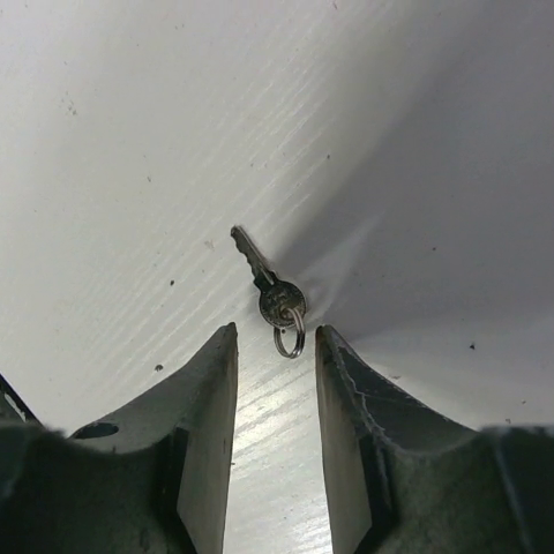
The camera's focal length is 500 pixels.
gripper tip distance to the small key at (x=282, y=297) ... 12mm
